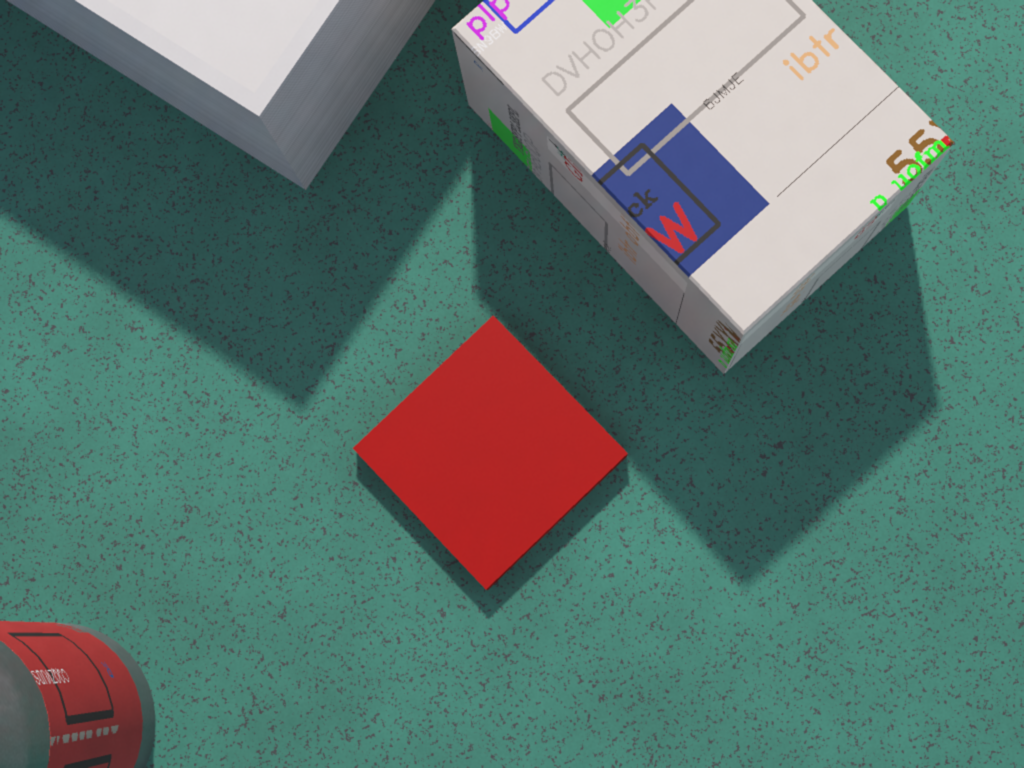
Q: How far does the camera sit from the spot at pixel <137, 696>?
(A) 11.7 centimetres
(B) 48.6 centimetres
(C) 99.3 centimetres
(D) 23.8 centimetres
A: B
Q: Camera distance of the spot at pixel <957, 17>?
(A) 32.4 centimetres
(B) 20.1 centimetres
(C) 52.3 centimetres
A: C
Q: Estimate the real-world distance between the box at <703, 144> and the spot at pixel <137, 696>.
(A) 22.8 centimetres
(B) 6.4 centimetres
(C) 12.1 centimetres
(D) 3.4 centimetres
A: A
